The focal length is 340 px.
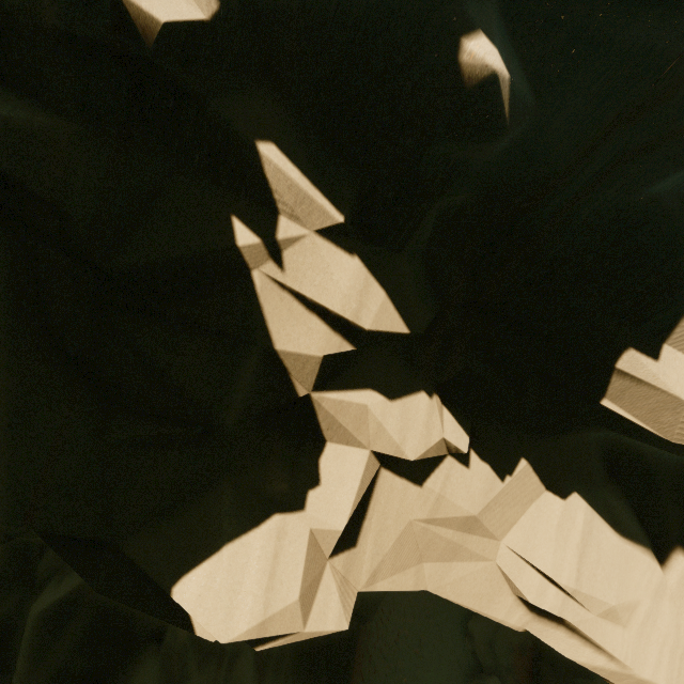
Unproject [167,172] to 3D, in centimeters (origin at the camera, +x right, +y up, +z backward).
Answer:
(-136, 132, -266)

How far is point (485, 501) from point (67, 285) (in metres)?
5.31

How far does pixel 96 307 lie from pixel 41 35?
183 cm

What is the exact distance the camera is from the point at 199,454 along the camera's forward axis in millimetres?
3473

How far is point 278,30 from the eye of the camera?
2311 mm

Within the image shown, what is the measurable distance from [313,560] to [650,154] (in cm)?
483

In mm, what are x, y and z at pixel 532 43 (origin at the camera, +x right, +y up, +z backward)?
(1132, 1772, -2029)

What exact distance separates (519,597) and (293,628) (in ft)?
12.3

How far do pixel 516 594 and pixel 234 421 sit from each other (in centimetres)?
530

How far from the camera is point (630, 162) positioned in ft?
8.61

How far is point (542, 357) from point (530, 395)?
22.0 inches

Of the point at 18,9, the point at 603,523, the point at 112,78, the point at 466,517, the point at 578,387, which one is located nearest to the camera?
the point at 18,9

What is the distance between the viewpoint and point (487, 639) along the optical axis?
59.2ft

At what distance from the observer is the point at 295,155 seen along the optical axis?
267 cm

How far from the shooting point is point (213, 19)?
214 cm

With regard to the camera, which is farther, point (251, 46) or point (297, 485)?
point (297, 485)

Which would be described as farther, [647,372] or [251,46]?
[647,372]

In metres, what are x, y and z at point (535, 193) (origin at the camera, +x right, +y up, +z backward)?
(1.64, 1.25, -2.88)

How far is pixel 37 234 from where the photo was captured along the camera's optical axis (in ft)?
8.79

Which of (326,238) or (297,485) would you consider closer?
(326,238)

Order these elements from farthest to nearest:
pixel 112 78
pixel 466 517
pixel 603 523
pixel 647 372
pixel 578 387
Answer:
pixel 603 523 > pixel 466 517 > pixel 578 387 > pixel 647 372 > pixel 112 78

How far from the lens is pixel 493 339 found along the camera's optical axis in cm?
386

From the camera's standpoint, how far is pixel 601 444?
5.39 metres
